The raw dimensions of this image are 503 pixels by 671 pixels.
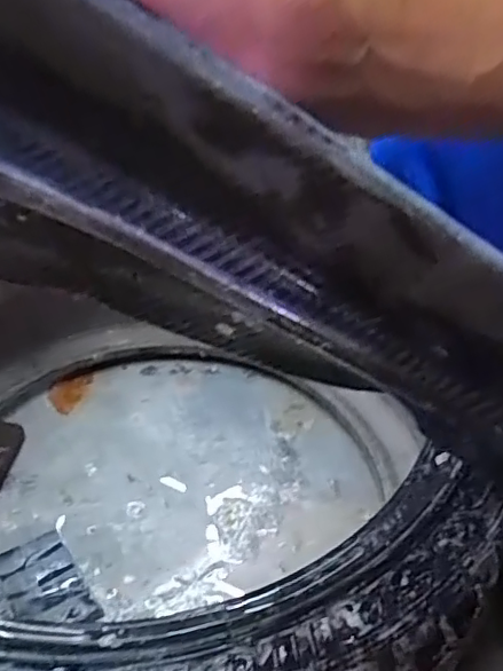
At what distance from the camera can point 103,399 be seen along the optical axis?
2.495 ft

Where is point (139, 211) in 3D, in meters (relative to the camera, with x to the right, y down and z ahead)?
(-0.040, -0.040, 0.242)

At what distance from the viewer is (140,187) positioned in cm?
24.1

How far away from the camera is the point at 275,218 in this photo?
23.9 cm

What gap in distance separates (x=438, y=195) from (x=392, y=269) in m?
0.11

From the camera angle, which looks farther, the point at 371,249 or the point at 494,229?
the point at 494,229

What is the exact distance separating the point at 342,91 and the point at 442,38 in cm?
3.8

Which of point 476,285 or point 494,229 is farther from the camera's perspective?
point 494,229

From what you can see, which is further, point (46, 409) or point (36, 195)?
point (46, 409)

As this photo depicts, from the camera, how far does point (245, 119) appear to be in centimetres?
20.7

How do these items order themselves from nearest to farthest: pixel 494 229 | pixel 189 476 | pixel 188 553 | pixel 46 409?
pixel 494 229 → pixel 188 553 → pixel 189 476 → pixel 46 409

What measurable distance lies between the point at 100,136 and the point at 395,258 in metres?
0.11

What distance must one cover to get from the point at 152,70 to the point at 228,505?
505 mm

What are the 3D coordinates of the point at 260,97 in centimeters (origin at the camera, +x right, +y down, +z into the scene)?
(0.1, -6.4, 20.7)

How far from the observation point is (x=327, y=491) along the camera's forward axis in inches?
25.98

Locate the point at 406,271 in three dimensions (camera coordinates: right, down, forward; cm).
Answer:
(5.3, -1.9, 24.3)

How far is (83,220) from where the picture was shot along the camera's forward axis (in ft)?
0.76

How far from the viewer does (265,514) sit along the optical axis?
635 millimetres

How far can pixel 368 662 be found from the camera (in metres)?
0.30

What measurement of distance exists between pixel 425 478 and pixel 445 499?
0.03 metres

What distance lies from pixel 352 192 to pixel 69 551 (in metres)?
0.49

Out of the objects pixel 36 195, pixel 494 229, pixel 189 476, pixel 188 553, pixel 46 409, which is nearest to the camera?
pixel 36 195

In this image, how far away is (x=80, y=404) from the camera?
75.2cm
